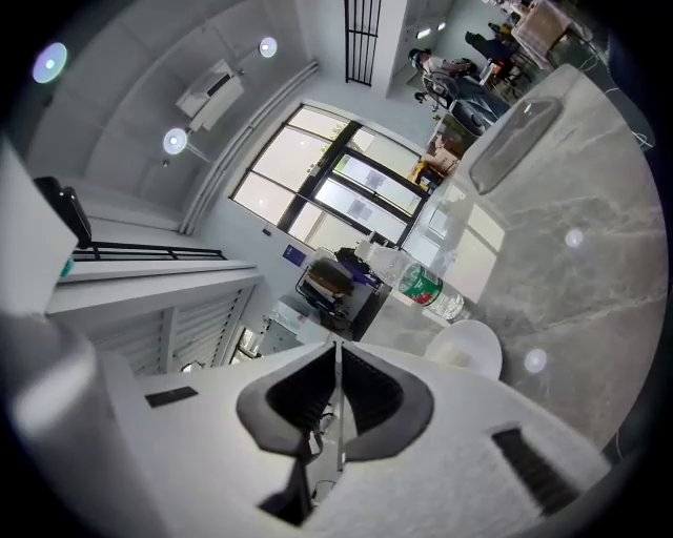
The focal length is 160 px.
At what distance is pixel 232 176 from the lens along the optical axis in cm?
345.5

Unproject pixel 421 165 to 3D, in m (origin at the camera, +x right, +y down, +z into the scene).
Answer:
(2.100, -2.479, 3.324)

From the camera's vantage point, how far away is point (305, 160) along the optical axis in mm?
3733

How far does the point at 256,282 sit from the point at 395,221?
11.918 ft

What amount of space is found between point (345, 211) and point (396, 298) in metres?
3.465

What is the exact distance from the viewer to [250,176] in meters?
3.807

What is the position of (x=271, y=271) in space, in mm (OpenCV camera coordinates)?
(-1519, 171, 3522)

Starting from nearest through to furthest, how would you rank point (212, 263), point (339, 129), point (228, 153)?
point (212, 263), point (228, 153), point (339, 129)

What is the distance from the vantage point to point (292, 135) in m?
3.751

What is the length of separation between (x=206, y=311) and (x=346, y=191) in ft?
13.586

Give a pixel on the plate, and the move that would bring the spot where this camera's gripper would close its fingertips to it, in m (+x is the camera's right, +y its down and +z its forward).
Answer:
(470, 348), offset (0.231, 0.089, 0.094)

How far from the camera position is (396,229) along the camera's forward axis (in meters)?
3.717

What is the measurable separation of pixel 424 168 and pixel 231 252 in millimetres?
5197

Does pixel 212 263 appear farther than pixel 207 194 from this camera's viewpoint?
No

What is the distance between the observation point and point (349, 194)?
374.9 centimetres

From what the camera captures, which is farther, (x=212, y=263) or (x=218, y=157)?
(x=218, y=157)

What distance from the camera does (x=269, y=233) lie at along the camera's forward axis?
3.491 metres

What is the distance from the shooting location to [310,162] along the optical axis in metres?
3.725
